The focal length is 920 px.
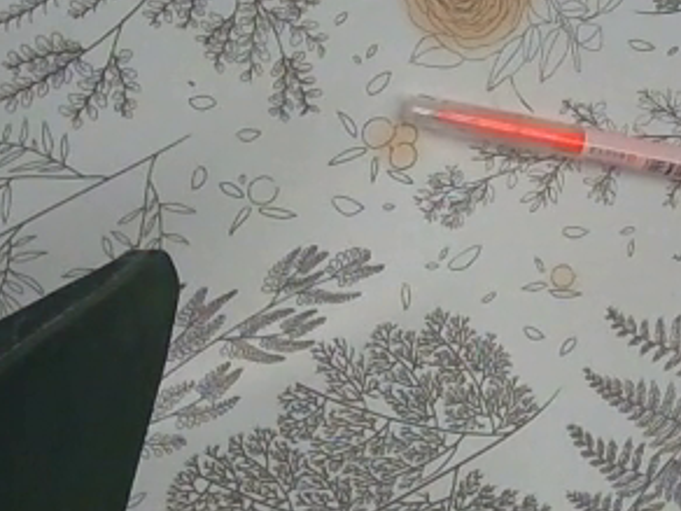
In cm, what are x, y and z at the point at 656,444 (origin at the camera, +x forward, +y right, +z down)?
(28.9, 10.1, 6.0)

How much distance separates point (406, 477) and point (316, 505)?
27 millimetres

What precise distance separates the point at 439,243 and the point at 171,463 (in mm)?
96

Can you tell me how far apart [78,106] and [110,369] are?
139 mm

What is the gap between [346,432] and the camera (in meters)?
0.27

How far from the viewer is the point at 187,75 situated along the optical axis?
254mm

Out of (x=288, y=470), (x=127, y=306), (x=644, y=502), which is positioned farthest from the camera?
(x=644, y=502)

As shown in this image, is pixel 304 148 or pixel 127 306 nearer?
pixel 127 306

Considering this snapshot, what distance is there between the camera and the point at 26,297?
0.25 m

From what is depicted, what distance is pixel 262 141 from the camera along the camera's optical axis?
259 mm

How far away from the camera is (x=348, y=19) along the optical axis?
0.26 metres

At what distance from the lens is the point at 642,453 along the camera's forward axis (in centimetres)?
28.8

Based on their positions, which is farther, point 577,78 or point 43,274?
point 577,78

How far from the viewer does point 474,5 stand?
0.870 feet

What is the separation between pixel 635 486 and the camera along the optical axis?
0.29 metres

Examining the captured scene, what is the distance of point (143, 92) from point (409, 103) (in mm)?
74

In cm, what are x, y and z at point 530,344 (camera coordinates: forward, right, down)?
(27.8, 5.8, 2.7)

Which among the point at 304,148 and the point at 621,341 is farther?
the point at 621,341

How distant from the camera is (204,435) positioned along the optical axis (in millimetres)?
264

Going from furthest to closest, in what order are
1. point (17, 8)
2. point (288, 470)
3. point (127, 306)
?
point (288, 470) > point (17, 8) > point (127, 306)

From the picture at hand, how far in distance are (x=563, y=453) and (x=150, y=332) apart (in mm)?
176

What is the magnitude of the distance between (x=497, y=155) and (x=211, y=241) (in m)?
0.09

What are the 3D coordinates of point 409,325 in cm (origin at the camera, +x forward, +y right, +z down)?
(27.1, 2.1, 2.0)
